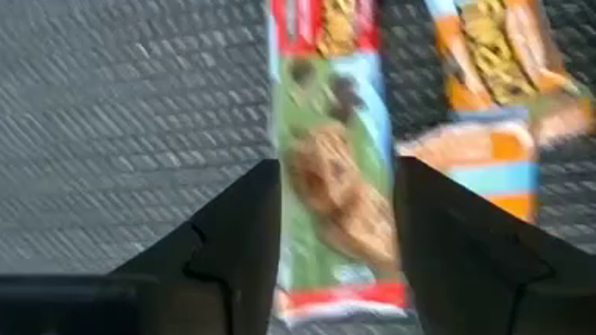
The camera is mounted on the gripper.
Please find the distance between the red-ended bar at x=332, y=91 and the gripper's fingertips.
Roughly 2.2 in

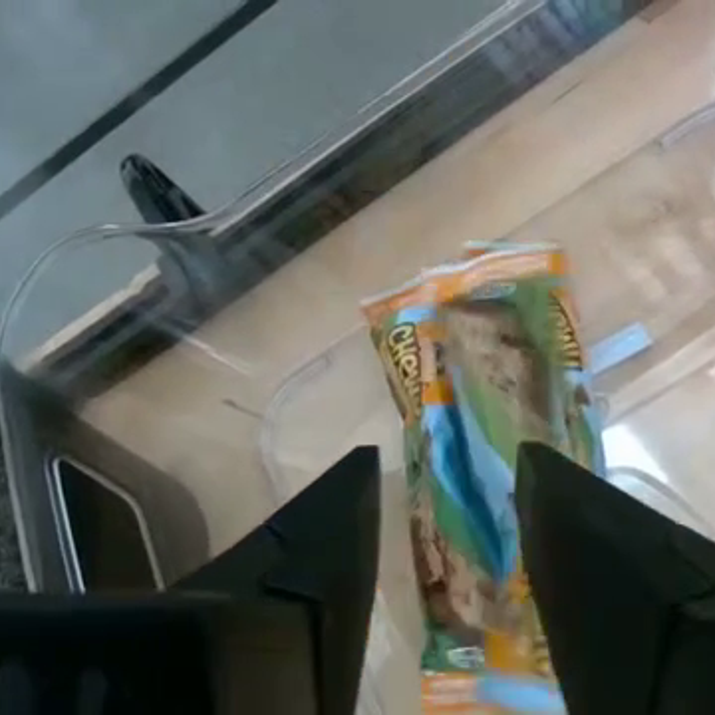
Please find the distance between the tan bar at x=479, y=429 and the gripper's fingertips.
Roughly 3.7 in

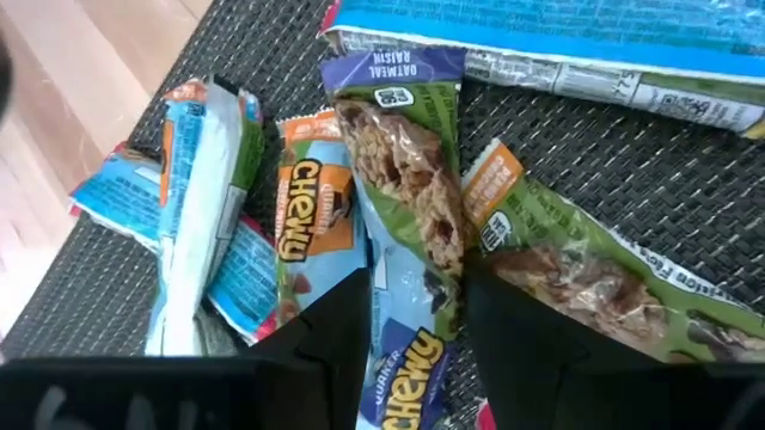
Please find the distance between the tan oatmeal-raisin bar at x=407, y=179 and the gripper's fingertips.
Roughly 1.2 in

